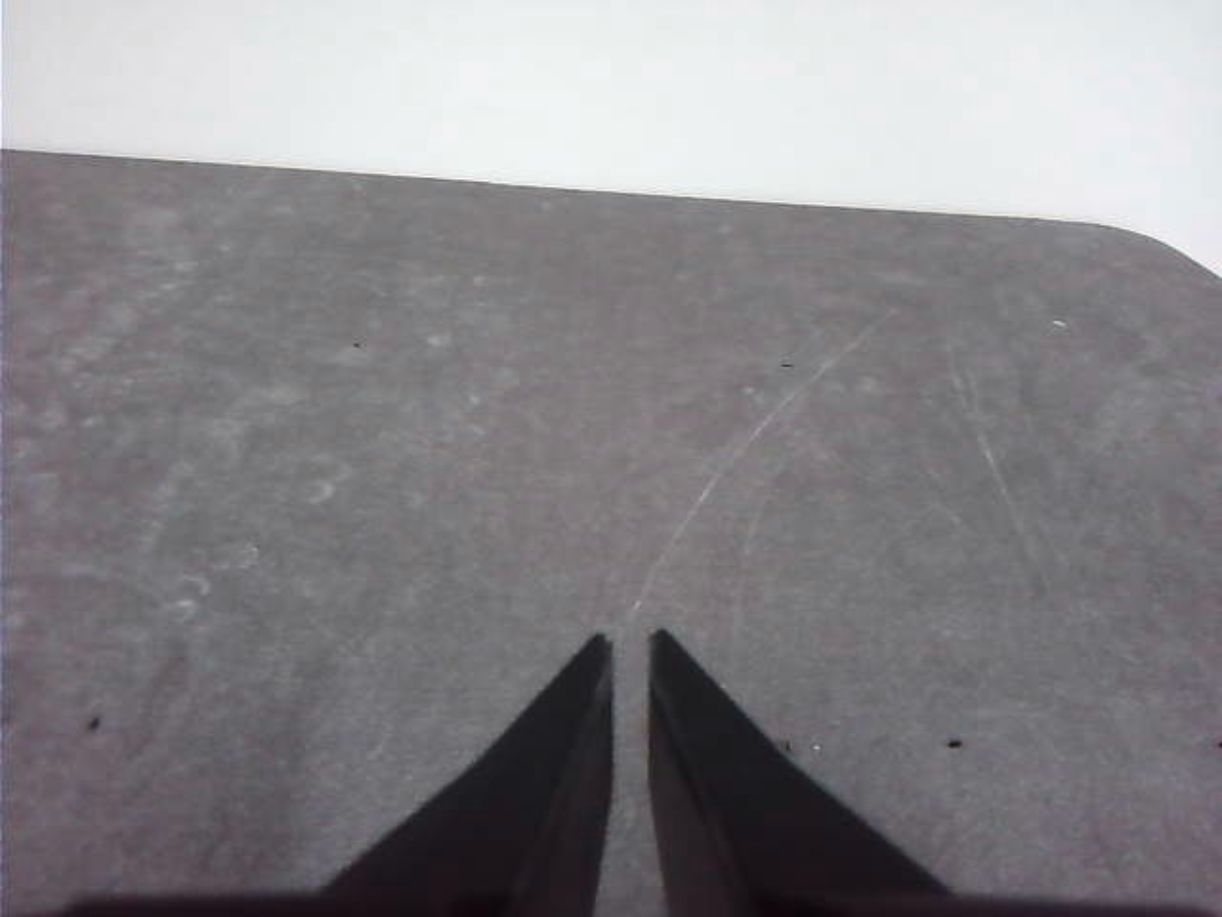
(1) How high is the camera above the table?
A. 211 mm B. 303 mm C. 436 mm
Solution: A
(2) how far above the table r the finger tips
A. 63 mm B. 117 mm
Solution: B
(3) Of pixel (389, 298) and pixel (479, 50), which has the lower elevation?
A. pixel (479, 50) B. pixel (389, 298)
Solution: B
